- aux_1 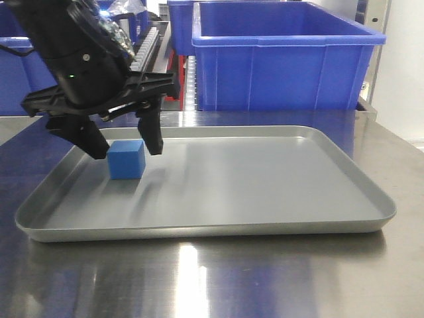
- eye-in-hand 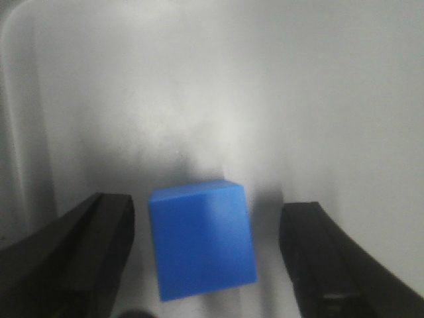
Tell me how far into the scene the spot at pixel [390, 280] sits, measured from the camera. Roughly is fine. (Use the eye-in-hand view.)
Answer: ~0.07 m
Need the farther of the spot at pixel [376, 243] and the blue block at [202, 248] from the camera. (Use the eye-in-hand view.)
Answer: the spot at pixel [376, 243]
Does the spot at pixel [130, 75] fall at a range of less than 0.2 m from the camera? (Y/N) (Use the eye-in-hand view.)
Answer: Y
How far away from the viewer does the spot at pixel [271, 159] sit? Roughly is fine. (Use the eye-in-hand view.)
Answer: ~0.15 m
